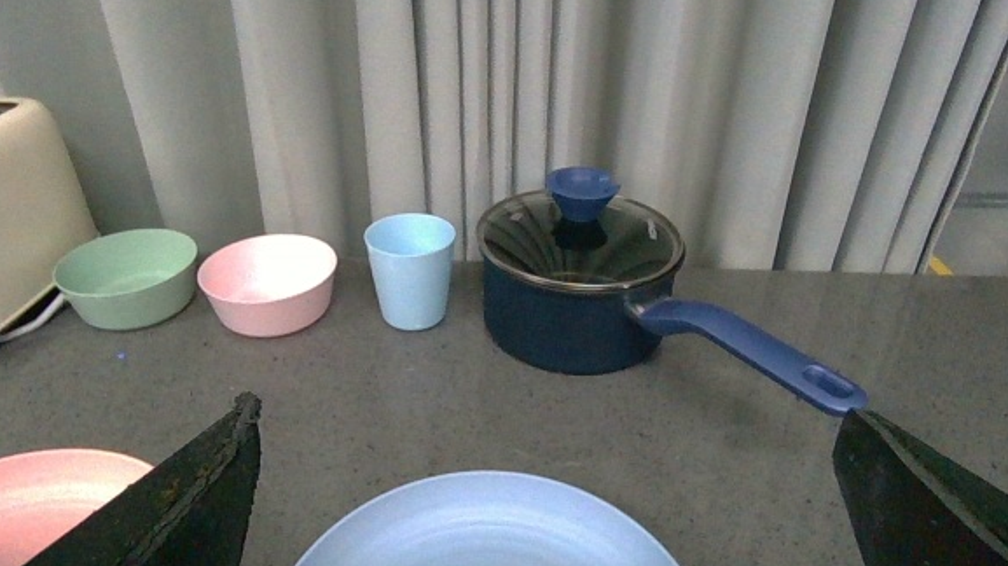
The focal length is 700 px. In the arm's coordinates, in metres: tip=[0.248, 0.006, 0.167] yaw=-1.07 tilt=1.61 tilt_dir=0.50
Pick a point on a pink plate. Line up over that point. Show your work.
Pink plate: at (13, 516)
Going straight down, the gripper lands: below the image
Gap right in the image ≈ -0.298 m
Gap up in the image ≈ 0.216 m
Image right, in the arm's axes = (cos(yaw), sin(yaw)) = (cos(-1.07), sin(-1.07)) = (0.480, -0.877)
Image up, in the arm's axes = (-sin(yaw), cos(yaw)) = (0.877, 0.480)
Move = gap right × image right + gap up × image up = -0.298 × (0.480, -0.877) + 0.216 × (0.877, 0.480) = (0.046, 0.365) m
Goal = tip + move = (0.248, 0.006) + (0.046, 0.365) = (0.294, 0.371) m
Length of the move = √(0.046² + 0.365²) = 0.368 m
Lined up before moving (within 0.02 m)? 0.368 ≥ 0.02, so no
